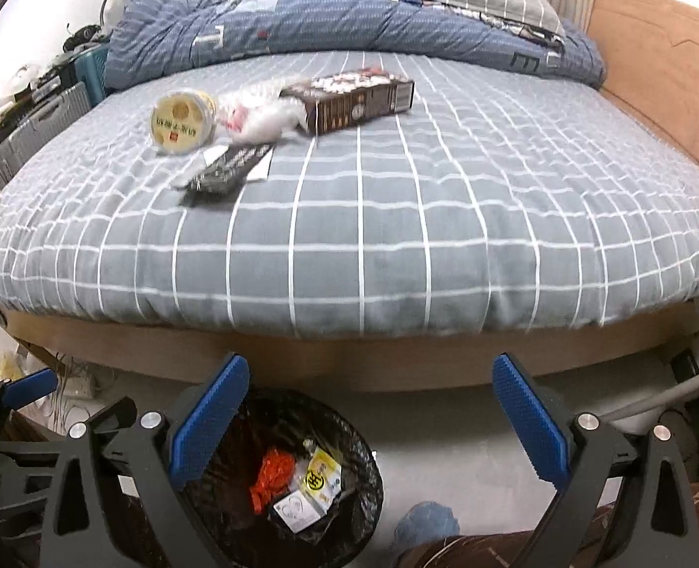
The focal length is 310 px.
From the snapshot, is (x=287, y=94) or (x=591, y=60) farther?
(x=591, y=60)

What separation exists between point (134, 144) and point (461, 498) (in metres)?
0.877

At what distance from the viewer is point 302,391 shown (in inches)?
15.96

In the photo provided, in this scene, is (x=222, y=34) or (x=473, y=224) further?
(x=222, y=34)

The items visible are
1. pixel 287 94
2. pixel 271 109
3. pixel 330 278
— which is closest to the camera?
pixel 330 278

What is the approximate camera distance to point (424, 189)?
0.793ft

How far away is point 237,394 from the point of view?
0.102 metres

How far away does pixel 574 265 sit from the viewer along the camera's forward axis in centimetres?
21.0

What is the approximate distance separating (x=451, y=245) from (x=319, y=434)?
357mm

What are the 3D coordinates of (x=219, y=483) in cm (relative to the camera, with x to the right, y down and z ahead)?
(-21.8, 32.4, 38.6)

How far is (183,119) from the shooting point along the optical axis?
28.9 centimetres

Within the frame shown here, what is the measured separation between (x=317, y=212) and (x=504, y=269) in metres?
0.148

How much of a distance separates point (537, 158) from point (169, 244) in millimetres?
408

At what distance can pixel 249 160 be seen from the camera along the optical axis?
26.3cm

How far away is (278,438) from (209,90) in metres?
0.710

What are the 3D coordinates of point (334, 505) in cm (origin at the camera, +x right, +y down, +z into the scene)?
(-3.4, 39.5, 44.0)

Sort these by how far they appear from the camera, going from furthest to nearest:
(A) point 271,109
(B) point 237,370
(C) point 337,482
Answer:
(C) point 337,482
(A) point 271,109
(B) point 237,370

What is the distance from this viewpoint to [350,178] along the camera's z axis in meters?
0.244

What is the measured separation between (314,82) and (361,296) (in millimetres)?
292

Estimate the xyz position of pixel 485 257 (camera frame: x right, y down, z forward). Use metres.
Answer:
(0.102, -0.020, 0.212)

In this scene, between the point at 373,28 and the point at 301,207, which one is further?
the point at 373,28

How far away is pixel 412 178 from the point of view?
0.249 meters

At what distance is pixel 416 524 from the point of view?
0.425 metres
